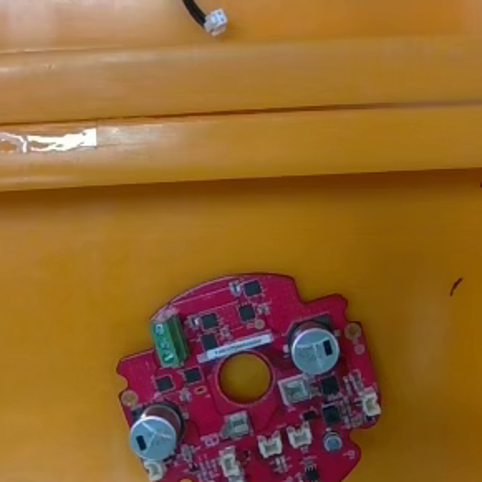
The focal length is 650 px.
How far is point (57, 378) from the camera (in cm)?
23.7
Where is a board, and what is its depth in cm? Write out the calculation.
Location: (247, 393)
Endpoints: (130, 425), (372, 365)
Size in pixels = √((372 − 130)² + (425 − 365)²) = 249 px
Actual size ≈ 8.8 cm
Depth = focal length × actual size ÷ size in pixels = 650 × 8.8 ÷ 249 = 23.0 cm
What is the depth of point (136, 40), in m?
0.204
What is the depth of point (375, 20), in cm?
20.8
